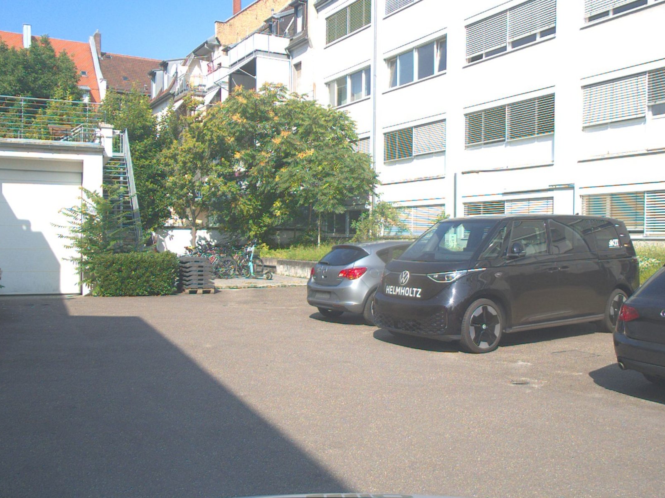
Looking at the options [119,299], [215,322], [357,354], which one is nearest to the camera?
[357,354]

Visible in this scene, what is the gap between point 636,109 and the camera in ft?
60.7

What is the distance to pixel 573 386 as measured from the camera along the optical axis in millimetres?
7413

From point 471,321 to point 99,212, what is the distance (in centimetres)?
1259

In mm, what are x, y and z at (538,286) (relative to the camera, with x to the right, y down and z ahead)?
(3023, 533, 9877)

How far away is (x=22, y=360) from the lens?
8.00 metres

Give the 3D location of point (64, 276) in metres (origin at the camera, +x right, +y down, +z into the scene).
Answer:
(-7.71, 0.76, 19.18)

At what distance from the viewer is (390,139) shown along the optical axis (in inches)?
1163

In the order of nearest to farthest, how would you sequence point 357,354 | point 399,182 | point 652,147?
point 357,354
point 652,147
point 399,182

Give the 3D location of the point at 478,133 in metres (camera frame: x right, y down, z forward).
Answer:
(5.23, -3.97, 24.12)

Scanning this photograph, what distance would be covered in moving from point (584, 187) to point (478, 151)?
4.99 meters

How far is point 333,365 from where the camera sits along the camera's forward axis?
8.19 meters

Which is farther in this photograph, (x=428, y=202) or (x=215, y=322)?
(x=428, y=202)

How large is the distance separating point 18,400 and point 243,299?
1125 centimetres

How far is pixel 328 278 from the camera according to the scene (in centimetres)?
1230

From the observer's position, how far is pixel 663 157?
58.1 ft

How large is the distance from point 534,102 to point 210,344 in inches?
618

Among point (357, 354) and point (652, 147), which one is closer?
point (357, 354)

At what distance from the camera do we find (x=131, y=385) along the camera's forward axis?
22.4 feet

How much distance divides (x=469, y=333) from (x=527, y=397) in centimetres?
238

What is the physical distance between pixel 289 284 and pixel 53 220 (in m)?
7.15

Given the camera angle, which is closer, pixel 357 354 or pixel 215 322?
pixel 357 354

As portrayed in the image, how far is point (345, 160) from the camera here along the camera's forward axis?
25.9 meters
